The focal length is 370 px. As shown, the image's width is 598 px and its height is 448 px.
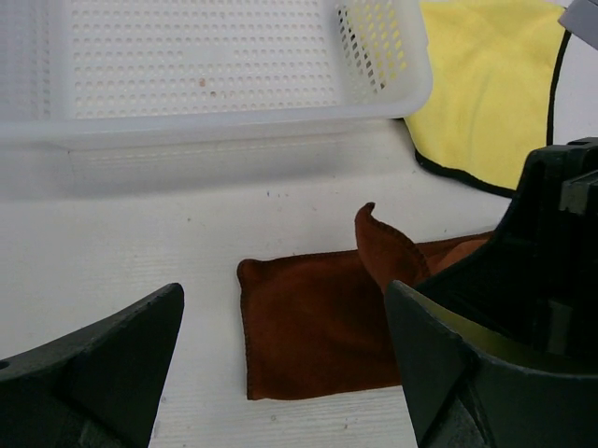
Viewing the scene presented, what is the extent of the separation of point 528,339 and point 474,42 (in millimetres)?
411

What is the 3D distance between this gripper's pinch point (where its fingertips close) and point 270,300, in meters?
0.184

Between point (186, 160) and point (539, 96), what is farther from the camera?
point (539, 96)

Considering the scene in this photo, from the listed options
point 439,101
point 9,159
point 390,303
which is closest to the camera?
point 390,303

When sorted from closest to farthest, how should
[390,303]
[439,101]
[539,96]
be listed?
1. [390,303]
2. [439,101]
3. [539,96]

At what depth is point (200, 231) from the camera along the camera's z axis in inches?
13.15

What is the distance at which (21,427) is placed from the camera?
0.062 m

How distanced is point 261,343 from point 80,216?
0.638ft

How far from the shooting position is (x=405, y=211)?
0.377m

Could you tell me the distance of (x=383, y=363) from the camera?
1.092 feet

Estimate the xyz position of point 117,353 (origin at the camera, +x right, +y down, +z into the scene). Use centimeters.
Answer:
(-4.9, 3.3, 9.3)

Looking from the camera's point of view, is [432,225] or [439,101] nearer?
[432,225]

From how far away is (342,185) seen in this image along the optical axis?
0.371 metres

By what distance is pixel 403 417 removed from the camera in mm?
330

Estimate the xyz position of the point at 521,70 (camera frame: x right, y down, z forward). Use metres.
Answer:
(0.268, -0.194, 0.446)

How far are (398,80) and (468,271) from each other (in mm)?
203

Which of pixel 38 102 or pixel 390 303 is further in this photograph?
pixel 38 102

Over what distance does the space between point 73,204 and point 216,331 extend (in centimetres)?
16.9

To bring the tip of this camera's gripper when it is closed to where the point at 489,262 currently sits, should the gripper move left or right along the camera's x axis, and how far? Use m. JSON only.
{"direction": "right", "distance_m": 0.092}

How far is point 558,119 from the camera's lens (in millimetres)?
444

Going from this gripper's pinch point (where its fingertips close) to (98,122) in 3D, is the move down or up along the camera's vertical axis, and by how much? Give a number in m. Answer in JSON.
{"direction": "up", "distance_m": 0.092}

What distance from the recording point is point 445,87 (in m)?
0.415

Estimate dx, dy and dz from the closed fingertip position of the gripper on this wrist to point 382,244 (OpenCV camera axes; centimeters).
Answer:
(5.7, -1.4, 8.2)

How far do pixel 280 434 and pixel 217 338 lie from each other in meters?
0.098

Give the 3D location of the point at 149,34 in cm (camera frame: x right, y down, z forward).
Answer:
(-15.8, -19.6, 36.5)

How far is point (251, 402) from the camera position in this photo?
310 mm

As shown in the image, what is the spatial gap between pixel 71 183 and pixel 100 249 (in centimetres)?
6.7
